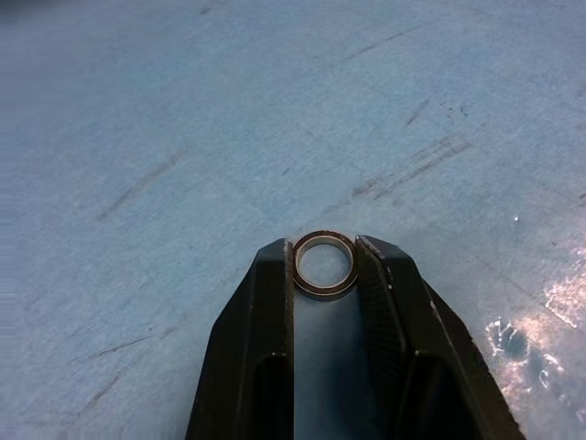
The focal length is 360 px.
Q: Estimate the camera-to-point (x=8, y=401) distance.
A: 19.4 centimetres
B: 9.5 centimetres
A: B
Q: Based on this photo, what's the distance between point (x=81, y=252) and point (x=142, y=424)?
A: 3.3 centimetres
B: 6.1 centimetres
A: B
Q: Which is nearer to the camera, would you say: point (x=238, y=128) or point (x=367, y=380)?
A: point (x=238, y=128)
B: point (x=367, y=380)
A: B
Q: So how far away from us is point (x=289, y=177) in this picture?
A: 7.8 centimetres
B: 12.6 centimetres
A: B
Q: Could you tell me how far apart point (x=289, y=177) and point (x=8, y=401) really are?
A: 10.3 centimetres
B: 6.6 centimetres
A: A
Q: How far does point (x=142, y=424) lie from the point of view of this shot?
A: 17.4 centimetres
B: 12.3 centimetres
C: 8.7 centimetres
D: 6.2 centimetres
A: C
